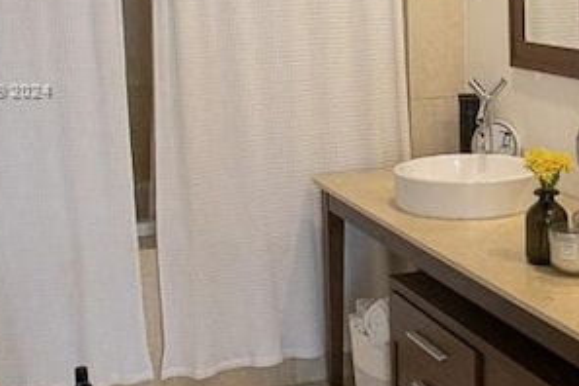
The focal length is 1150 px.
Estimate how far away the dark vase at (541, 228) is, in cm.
267.8
